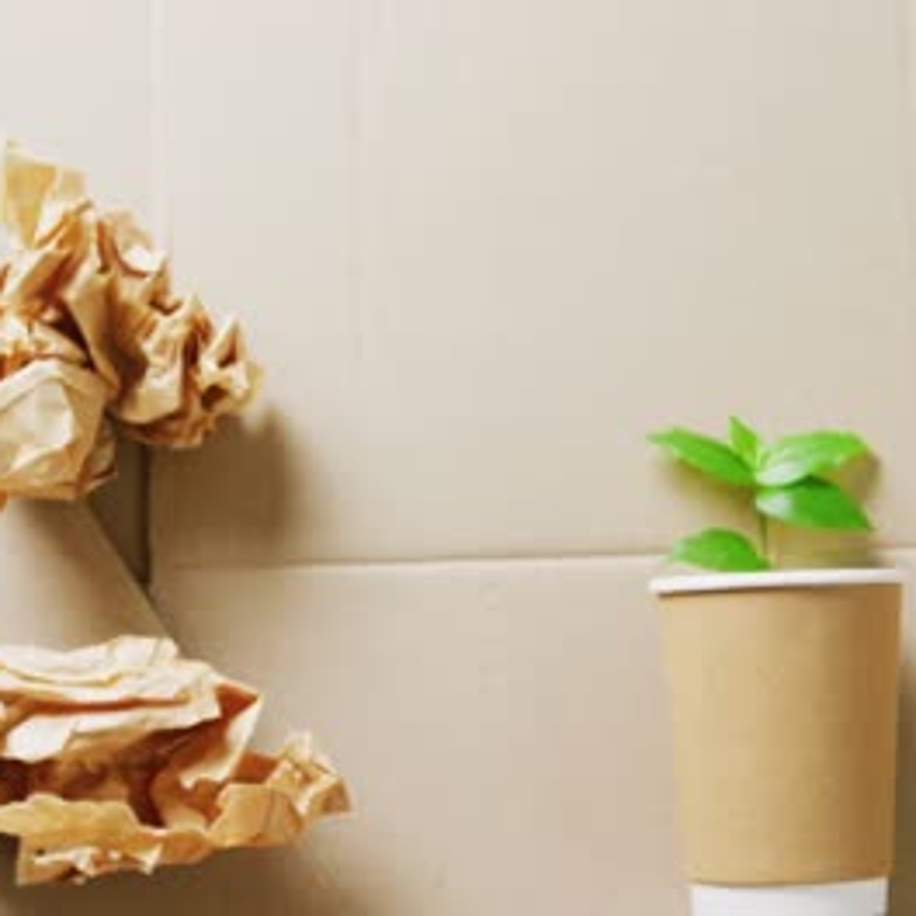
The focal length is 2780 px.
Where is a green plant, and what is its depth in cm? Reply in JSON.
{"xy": [768, 487], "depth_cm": 103.8}
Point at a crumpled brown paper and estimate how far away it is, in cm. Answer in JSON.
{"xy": [91, 761], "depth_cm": 97.9}
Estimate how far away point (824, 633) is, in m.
0.968
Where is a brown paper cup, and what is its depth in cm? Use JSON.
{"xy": [785, 723], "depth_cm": 96.4}
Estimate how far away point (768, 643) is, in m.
0.967
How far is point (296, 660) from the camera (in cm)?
104.2
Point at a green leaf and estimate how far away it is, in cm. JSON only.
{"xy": [813, 504], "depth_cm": 102.9}
